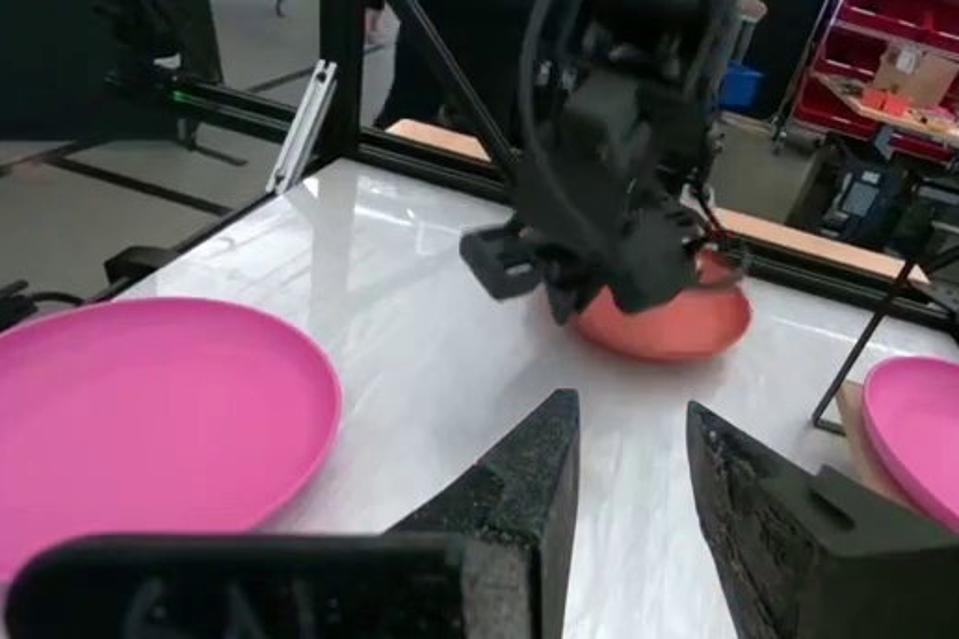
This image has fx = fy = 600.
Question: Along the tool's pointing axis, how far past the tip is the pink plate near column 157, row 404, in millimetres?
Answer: 204 millimetres from the fingertips.

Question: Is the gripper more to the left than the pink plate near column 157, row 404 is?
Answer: Nope.

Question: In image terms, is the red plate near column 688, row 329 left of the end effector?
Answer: Nope.

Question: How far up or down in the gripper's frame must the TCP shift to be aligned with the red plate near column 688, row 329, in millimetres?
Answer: The up/down offset of the red plate near column 688, row 329 from the tool axis, in the gripper's own frame, is 141 millimetres down.

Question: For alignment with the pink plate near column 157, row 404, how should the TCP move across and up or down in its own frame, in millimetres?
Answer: It's 245 millimetres to the left and 116 millimetres down in the gripper's frame.

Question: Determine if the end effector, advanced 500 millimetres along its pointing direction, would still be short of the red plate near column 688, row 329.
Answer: Nope.

